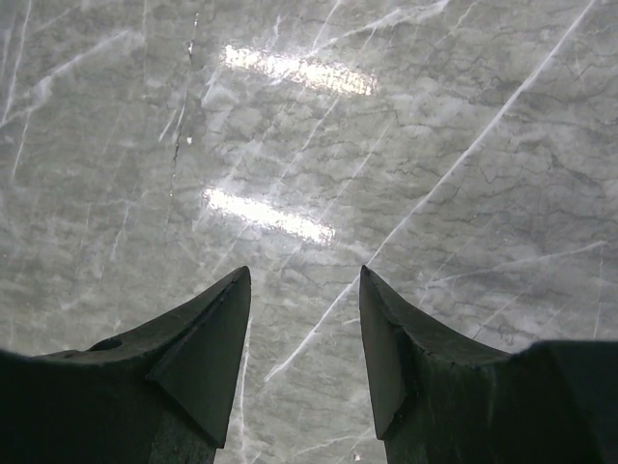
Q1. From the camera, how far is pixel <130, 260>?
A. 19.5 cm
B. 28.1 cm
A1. B.

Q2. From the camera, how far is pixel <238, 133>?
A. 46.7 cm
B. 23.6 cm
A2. B.

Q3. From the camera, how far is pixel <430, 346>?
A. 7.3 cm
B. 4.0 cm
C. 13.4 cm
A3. A.

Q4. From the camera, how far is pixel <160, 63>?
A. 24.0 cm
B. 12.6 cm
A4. A.

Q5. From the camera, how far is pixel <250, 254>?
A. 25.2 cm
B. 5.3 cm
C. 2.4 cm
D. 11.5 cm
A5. A.

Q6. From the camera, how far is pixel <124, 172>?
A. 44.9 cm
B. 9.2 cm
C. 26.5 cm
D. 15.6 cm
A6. C.

